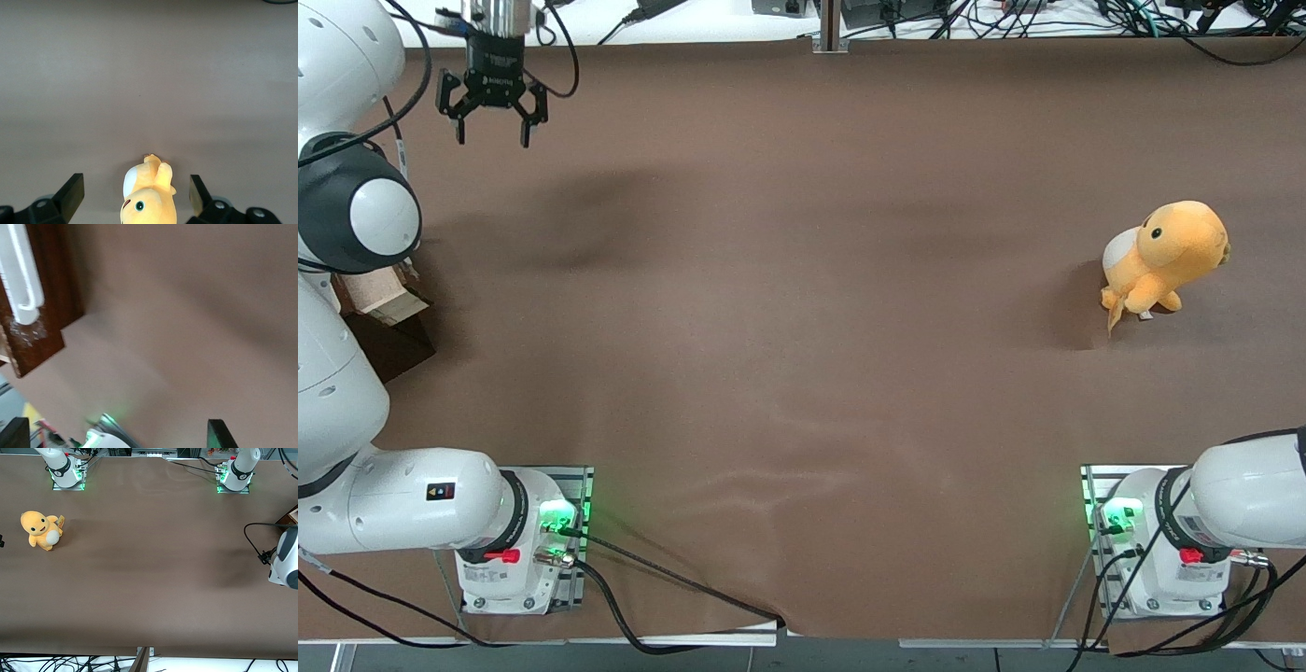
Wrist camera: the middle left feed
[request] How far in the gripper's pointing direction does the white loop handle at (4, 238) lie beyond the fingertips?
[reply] 20.0 cm.
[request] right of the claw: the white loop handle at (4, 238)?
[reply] No.
